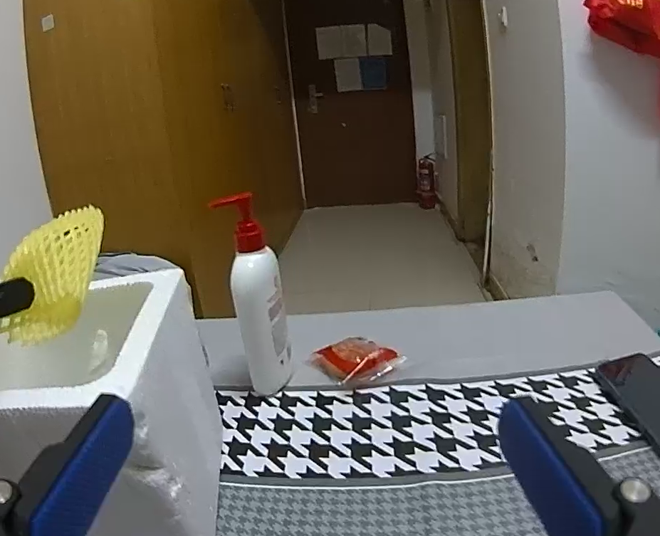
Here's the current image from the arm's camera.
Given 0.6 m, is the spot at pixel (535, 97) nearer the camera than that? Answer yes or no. no
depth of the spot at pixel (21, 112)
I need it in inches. The spot at pixel (21, 112) sits about 49.8 in away.
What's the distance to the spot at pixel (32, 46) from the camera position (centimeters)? 122.9 cm or so.
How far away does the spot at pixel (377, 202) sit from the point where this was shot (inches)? Estimated at 157.2 in.
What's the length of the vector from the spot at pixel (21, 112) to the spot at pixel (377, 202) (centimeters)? ~316.0 cm
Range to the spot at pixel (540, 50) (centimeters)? Maybe 121.4 cm.
